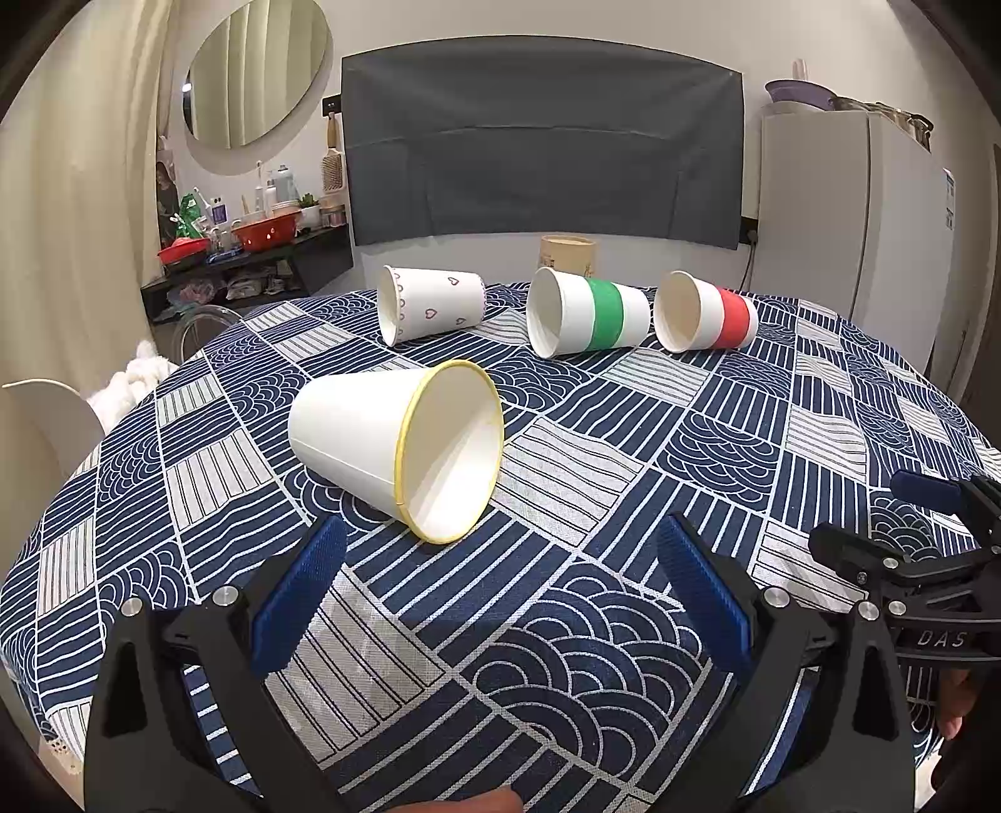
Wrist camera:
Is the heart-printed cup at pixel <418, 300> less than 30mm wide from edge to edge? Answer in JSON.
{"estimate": false}

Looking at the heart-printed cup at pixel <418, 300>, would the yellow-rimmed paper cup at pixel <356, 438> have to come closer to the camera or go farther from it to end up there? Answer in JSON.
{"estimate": "farther"}

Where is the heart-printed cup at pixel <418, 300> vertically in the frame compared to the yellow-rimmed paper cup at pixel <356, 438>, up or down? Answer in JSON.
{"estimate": "up"}

